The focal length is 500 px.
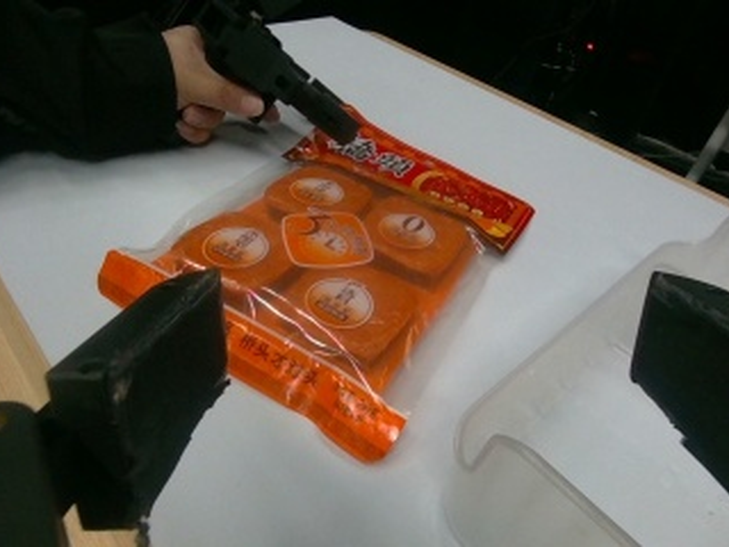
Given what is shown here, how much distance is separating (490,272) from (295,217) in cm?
13.3

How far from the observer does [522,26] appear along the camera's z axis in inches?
60.99

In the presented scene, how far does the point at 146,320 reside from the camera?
0.239 ft

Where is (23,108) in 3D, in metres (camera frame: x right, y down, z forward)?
(-0.219, -0.106, 0.323)

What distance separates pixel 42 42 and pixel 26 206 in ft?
0.338

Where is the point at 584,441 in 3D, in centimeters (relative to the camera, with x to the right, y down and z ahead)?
(10.7, 8.2, 23.7)

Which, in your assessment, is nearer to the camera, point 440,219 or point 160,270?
point 160,270

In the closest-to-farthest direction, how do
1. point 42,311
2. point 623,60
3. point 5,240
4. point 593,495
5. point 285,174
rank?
point 593,495 < point 42,311 < point 5,240 < point 285,174 < point 623,60

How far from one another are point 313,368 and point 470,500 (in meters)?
0.096

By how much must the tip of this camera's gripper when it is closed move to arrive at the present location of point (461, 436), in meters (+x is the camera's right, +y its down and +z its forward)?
(0.023, 0.052, 0.065)

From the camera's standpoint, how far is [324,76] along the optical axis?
543 millimetres

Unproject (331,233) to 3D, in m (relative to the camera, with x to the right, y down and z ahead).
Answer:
(-0.019, -0.024, 0.296)

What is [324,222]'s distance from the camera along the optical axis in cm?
30.5

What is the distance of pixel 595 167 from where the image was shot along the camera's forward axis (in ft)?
1.518

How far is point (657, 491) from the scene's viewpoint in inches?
8.74

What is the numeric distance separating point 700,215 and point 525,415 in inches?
11.83

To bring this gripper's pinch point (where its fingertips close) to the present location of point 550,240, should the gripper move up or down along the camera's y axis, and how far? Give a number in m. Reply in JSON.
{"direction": "up", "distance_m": 0.031}

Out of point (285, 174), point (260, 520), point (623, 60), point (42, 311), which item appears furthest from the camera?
point (623, 60)

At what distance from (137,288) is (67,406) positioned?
0.216m

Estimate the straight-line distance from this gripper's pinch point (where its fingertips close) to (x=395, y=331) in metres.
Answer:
0.143

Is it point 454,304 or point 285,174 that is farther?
point 285,174

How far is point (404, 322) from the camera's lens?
0.852 feet

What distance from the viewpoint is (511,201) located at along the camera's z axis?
15.23 inches

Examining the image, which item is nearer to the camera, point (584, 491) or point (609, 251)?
point (584, 491)

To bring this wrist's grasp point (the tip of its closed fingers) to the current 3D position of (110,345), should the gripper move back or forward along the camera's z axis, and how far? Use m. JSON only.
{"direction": "back", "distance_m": 0.045}

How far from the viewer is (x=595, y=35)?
1.883 metres

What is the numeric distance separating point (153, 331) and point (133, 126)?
1.107ft
